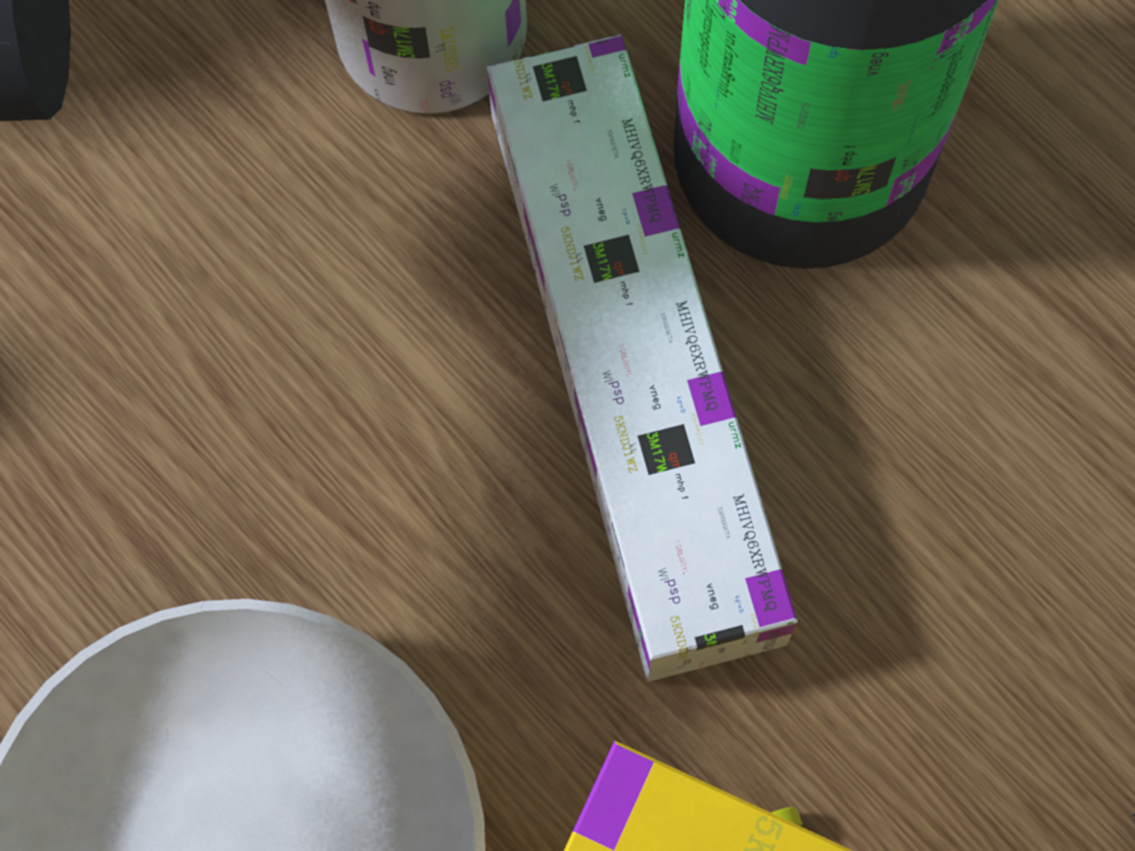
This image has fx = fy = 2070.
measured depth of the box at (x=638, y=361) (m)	0.641
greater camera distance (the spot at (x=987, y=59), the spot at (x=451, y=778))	spot at (x=987, y=59)
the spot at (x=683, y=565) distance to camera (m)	0.621
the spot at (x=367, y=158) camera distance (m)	0.704
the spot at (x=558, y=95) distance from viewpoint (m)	0.668
